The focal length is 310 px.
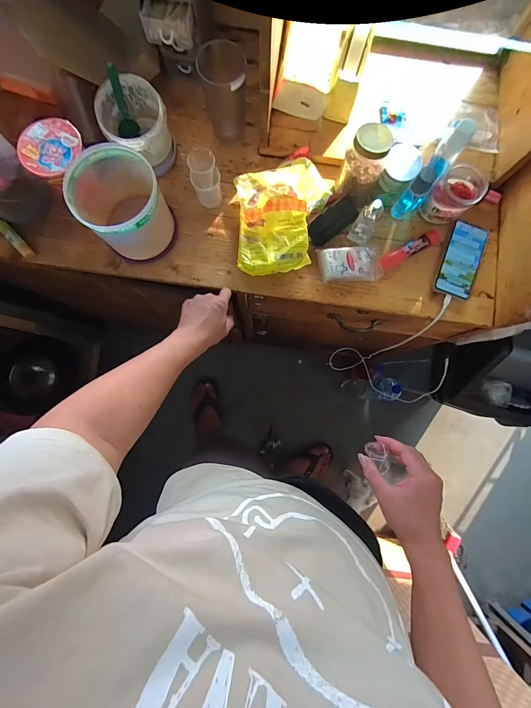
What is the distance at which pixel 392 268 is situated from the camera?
0.621 metres

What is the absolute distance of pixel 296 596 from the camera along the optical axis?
226 mm

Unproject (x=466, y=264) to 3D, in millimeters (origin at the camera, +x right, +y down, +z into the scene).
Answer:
(405, -179, 630)

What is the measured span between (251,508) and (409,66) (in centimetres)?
91.5

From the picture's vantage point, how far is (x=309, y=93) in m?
0.590

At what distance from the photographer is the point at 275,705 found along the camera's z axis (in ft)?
0.554

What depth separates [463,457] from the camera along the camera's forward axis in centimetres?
141.8

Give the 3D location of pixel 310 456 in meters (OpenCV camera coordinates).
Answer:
(0.196, 0.450, 1.373)

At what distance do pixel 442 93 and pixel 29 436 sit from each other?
0.949 metres

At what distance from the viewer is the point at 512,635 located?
1191mm

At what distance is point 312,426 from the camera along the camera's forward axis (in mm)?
1396

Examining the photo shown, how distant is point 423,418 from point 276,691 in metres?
1.453

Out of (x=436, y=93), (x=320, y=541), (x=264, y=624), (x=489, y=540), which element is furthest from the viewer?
(x=489, y=540)

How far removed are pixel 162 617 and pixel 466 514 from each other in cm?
165.7

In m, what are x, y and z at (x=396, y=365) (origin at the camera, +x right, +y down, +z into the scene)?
(0.504, 0.045, 1.202)

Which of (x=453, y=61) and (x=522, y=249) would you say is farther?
(x=453, y=61)

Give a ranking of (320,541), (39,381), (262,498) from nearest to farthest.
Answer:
(320,541), (262,498), (39,381)

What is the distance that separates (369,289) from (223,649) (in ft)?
1.915

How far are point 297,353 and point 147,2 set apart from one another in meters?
1.146

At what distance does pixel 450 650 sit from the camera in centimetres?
33.2

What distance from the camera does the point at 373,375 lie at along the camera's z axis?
1196mm

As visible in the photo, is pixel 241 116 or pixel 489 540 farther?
pixel 489 540

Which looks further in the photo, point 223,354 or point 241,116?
point 223,354
